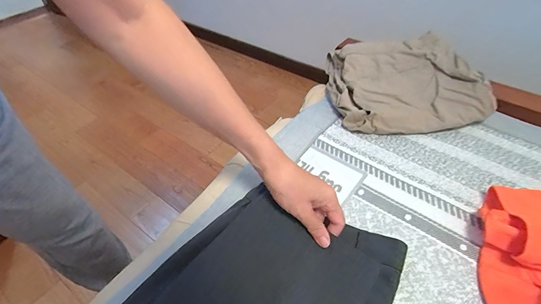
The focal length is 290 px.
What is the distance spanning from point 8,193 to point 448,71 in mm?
785

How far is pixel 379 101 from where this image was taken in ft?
1.77

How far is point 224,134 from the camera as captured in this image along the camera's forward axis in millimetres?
341

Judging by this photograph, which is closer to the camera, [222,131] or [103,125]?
[222,131]

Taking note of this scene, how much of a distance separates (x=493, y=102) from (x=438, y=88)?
8.9cm

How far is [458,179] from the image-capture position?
45.3cm

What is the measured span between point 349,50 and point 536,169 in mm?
393

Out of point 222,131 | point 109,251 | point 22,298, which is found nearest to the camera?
point 222,131

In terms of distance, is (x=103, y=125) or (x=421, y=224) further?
(x=103, y=125)

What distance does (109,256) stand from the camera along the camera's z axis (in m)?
0.69

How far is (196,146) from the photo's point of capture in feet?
4.30

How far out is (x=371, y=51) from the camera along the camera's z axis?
2.110 feet

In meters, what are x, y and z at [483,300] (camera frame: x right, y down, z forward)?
(0.246, 0.172, 0.339)

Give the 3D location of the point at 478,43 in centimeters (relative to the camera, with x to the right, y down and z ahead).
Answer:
(34.1, -17.9, 48.3)

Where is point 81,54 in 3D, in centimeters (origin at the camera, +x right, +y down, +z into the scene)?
(-132.9, -68.5, 206.2)

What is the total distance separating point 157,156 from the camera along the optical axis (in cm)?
127.2

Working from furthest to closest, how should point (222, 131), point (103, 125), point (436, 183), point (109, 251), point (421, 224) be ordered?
point (103, 125) → point (109, 251) → point (436, 183) → point (421, 224) → point (222, 131)

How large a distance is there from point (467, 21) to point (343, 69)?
0.756 feet

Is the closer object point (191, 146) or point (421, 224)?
point (421, 224)

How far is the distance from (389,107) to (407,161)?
0.349ft

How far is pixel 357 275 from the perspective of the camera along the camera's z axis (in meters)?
0.34

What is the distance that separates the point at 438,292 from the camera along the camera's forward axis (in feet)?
1.14

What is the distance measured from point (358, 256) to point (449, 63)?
1.377ft
